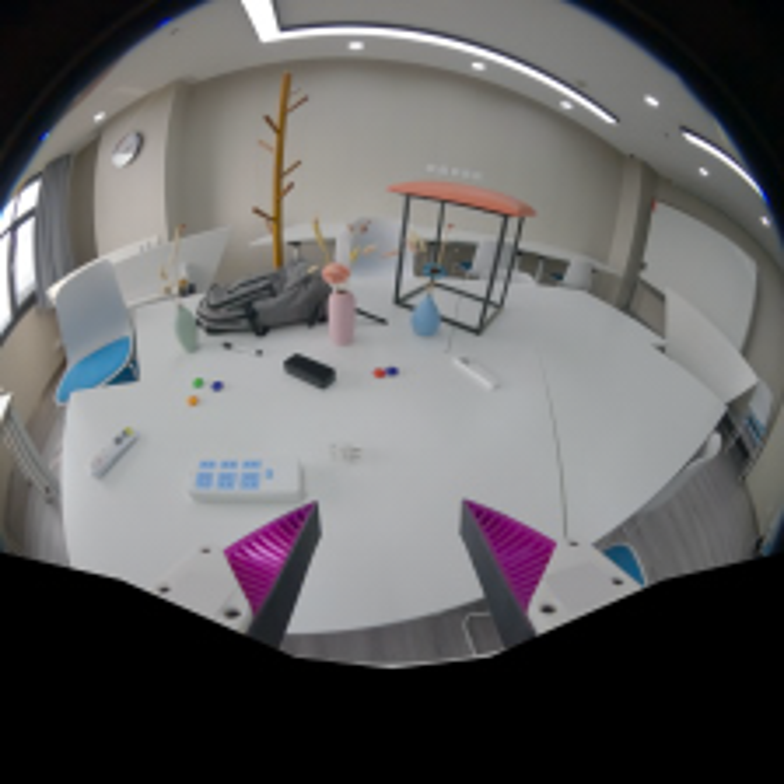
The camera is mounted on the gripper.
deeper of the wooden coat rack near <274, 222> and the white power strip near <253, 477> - the wooden coat rack
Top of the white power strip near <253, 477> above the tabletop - 3 cm
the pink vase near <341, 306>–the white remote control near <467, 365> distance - 38 cm
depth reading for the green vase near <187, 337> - 76 cm
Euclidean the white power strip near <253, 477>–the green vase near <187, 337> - 57 cm
